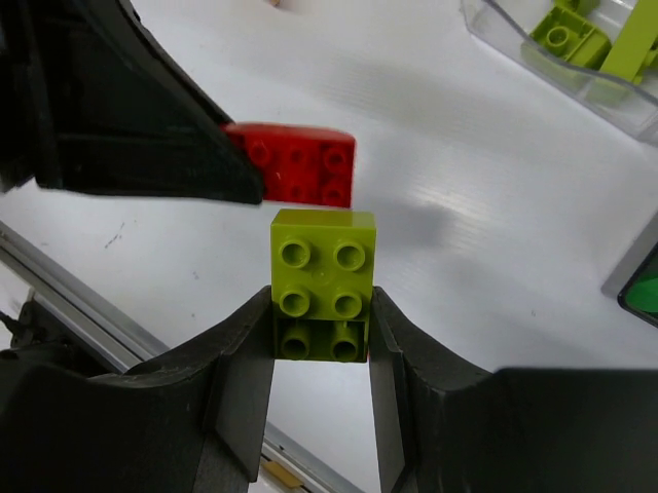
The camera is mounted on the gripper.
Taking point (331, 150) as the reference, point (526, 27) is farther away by 13.0 centimetres.
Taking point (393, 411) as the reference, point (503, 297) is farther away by 22.2 centimetres.
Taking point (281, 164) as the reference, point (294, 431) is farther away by 18.6 centimetres.
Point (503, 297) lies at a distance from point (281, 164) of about 20.6 centimetres.
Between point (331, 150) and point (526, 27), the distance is 22.9 centimetres.
